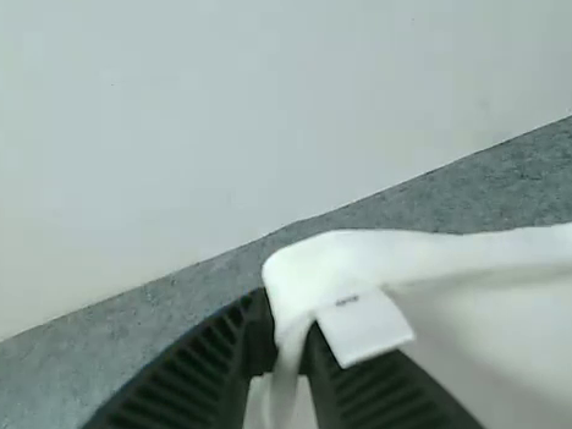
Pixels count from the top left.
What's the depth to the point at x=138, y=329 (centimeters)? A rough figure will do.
It's roughly 51 cm from the lens.
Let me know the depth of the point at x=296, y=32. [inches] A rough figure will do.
16 in or so.
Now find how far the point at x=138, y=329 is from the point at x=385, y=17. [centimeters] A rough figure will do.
My estimate is 34 cm.
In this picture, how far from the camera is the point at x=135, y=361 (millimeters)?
The camera is 486 mm from the point at x=135, y=361.
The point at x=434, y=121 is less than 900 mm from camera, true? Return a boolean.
true
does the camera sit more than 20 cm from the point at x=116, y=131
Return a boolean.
true
